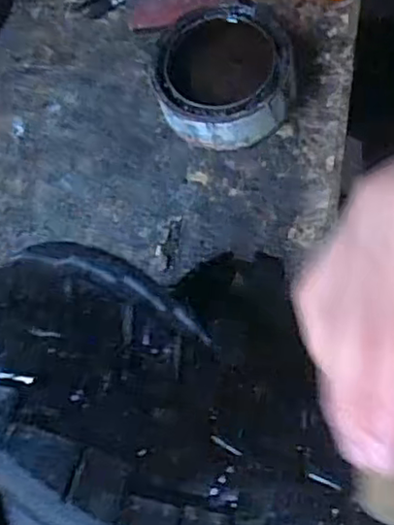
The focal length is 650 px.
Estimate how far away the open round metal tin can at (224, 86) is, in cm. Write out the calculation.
Endpoints: (223, 6), (223, 151)
Actual size ≈ 11.0 cm
Apparent size = 151 − 6 = 145 px
Distance from the camera = focal length × actual size / apparent size = 650 × 11.0 / 145 = 49.3 cm
